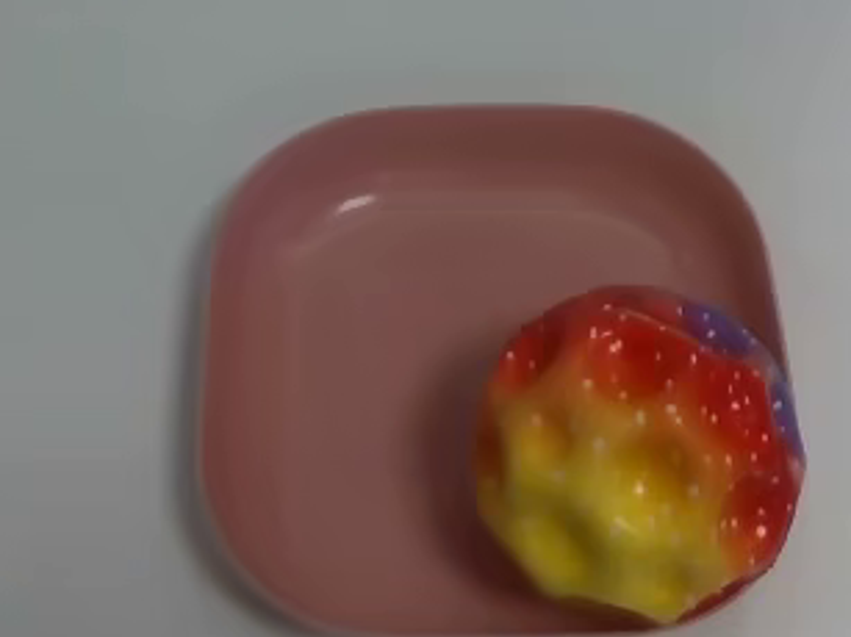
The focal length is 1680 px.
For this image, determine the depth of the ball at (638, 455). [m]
I'd say 0.322 metres.
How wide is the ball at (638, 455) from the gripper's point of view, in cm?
Roughly 6.3 centimetres.
